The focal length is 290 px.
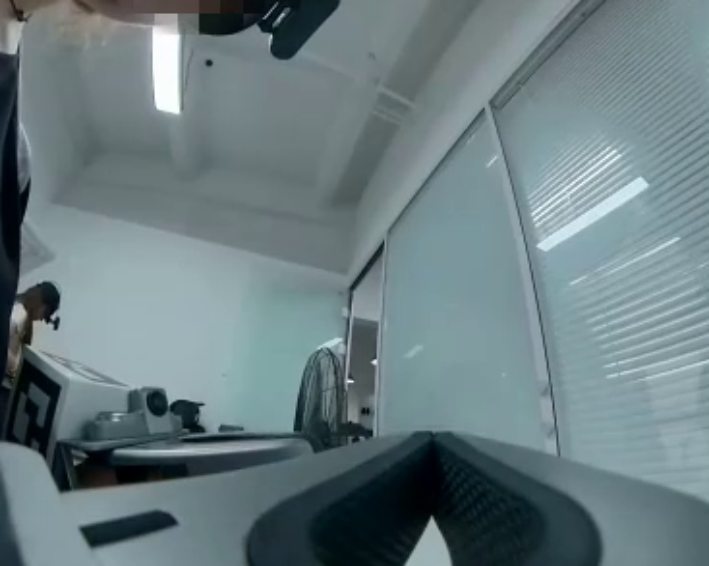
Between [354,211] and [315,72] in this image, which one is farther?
[354,211]

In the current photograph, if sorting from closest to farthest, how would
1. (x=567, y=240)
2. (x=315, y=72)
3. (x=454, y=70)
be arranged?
(x=567, y=240)
(x=454, y=70)
(x=315, y=72)

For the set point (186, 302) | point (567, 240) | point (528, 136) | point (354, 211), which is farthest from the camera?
point (354, 211)

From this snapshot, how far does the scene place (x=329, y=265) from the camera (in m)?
2.729

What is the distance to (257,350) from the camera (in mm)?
2228

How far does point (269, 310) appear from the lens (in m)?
2.397

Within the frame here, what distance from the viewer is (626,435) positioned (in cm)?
33.7

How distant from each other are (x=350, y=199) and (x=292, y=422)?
2219mm

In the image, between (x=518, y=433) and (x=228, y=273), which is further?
(x=228, y=273)

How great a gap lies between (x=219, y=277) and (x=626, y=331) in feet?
8.513

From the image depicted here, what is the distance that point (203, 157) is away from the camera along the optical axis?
2.757m

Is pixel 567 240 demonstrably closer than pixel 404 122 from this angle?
Yes

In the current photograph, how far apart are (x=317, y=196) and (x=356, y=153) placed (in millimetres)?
621

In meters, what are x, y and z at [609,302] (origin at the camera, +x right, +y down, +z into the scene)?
(0.507, 0.037, 0.443)

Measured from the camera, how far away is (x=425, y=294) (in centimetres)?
122.8

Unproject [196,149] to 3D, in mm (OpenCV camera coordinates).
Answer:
(-1517, -1220, 2572)

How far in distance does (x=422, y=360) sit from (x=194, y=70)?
2646mm

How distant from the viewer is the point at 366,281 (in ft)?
7.964

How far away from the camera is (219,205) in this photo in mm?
2705

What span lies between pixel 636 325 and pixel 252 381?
7.403 feet

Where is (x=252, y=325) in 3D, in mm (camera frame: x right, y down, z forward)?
(-808, 325, 2306)

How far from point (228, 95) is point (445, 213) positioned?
2.160 metres

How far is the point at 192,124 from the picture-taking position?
231.6 centimetres
